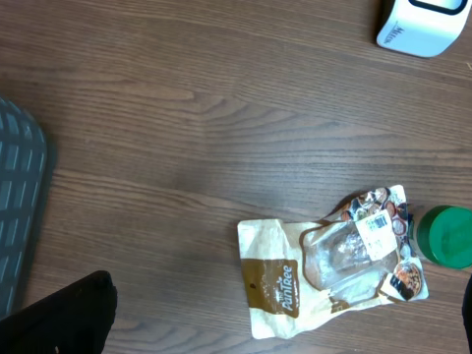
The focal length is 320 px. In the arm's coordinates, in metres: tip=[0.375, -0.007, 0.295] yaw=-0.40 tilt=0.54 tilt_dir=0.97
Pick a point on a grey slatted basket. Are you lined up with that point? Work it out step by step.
Grey slatted basket: at (4, 153)
Going straight down, the gripper lands at: (244, 224)
Offset right in the picture ≈ -0.211 m
Offset up in the picture ≈ 0.065 m
Picture right, in the arm's axes = (cos(yaw), sin(yaw)) = (cos(-0.40), sin(-0.40)) = (0.921, -0.389)
Picture up, in the arm's axes = (-sin(yaw), cos(yaw)) = (0.389, 0.921)
Move = offset right × picture right + offset up × picture up = -0.211 × (0.921, -0.389) + 0.065 × (0.389, 0.921) = (-0.169, 0.142) m
New position = tip + move = (0.375, -0.007) + (-0.169, 0.142) = (0.206, 0.135) m
Distance to move = √((-0.169)² + 0.142²) = 0.221 m
Lined up (within 0.02 m)? 0.221 ≥ 0.02, so no
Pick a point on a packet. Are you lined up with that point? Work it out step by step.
Packet: at (329, 266)
Going straight down, the gripper lands at: (244, 224)
Offset right in the picture ≈ 0.102 m
Offset up in the picture ≈ -0.051 m
Picture right, in the arm's axes = (cos(yaw), sin(yaw)) = (cos(-0.40), sin(-0.40)) = (0.921, -0.389)
Picture up, in the arm's axes = (-sin(yaw), cos(yaw)) = (0.389, 0.921)
Move = offset right × picture right + offset up × picture up = 0.102 × (0.921, -0.389) + (-0.051) × (0.389, 0.921) = (0.074, -0.087) m
New position = tip + move = (0.375, -0.007) + (0.074, -0.087) = (0.449, -0.094) m
Distance to move = √(0.074² + (-0.087)²) = 0.114 m
Lined up (within 0.02 m)? 0.114 ≥ 0.02, so no
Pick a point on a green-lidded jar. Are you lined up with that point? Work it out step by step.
Green-lidded jar: at (447, 232)
Going straight down, the gripper lands at: (244, 224)
Offset right in the picture ≈ 0.210 m
Offset up in the picture ≈ -0.004 m
Picture right, in the arm's axes = (cos(yaw), sin(yaw)) = (cos(-0.40), sin(-0.40)) = (0.921, -0.389)
Picture up, in the arm's axes = (-sin(yaw), cos(yaw)) = (0.389, 0.921)
Move = offset right × picture right + offset up × picture up = 0.210 × (0.921, -0.389) + (-0.004) × (0.389, 0.921) = (0.192, -0.085) m
New position = tip + move = (0.375, -0.007) + (0.192, -0.085) = (0.567, -0.092) m
Distance to move = √(0.192² + (-0.085)²) = 0.210 m
Lined up (within 0.02 m)? 0.210 ≥ 0.02, so no
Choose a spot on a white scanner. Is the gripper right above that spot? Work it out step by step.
White scanner: at (424, 24)
Going straight down, the gripper lands at: (244, 224)
Offset right in the picture ≈ 0.205 m
Offset up in the picture ≈ 0.235 m
Picture right, in the arm's axes = (cos(yaw), sin(yaw)) = (cos(-0.40), sin(-0.40)) = (0.921, -0.389)
Picture up, in the arm's axes = (-sin(yaw), cos(yaw)) = (0.389, 0.921)
Move = offset right × picture right + offset up × picture up = 0.205 × (0.921, -0.389) + 0.235 × (0.389, 0.921) = (0.280, 0.137) m
New position = tip + move = (0.375, -0.007) + (0.280, 0.137) = (0.655, 0.130) m
Distance to move = √(0.280² + 0.137²) = 0.312 m
Lined up (within 0.02 m)? 0.312 ≥ 0.02, so no
